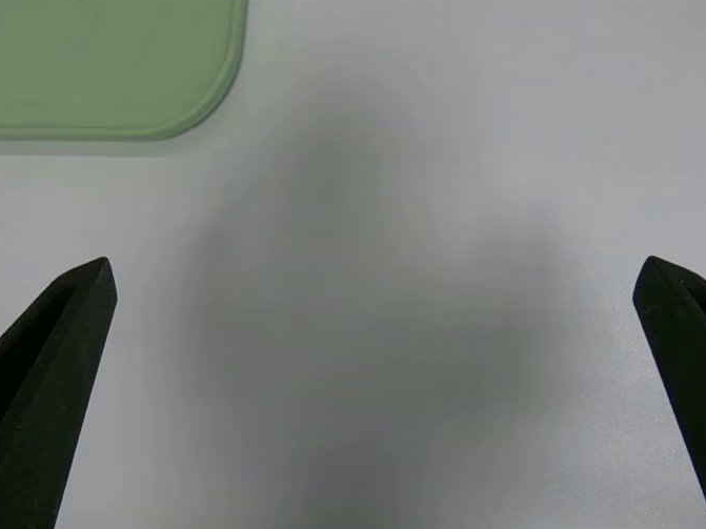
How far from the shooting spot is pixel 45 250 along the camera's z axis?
255mm

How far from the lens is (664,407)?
0.207 metres

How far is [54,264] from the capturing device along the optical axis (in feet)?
0.830

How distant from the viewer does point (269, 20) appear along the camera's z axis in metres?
0.251

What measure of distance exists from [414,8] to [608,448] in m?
0.158

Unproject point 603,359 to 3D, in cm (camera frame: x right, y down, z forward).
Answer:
(7.6, 2.9, 21.2)

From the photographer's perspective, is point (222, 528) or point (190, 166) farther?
point (190, 166)

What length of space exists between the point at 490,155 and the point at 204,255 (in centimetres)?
10.4

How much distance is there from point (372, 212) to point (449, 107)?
0.043 metres

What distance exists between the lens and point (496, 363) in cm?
21.8

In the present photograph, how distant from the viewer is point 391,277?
9.00 inches

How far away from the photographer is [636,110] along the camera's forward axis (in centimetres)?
22.2

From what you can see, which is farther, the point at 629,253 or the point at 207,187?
the point at 207,187

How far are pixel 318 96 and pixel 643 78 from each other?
105 millimetres

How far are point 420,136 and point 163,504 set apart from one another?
155mm

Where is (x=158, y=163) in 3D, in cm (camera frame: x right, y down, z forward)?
(-7.2, -3.7, 25.1)

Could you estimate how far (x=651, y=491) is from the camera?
0.669ft

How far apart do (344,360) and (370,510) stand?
0.163ft

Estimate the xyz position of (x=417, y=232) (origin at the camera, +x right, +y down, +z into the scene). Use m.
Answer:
(0.021, -0.010, 0.229)

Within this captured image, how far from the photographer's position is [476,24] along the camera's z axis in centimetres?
23.6
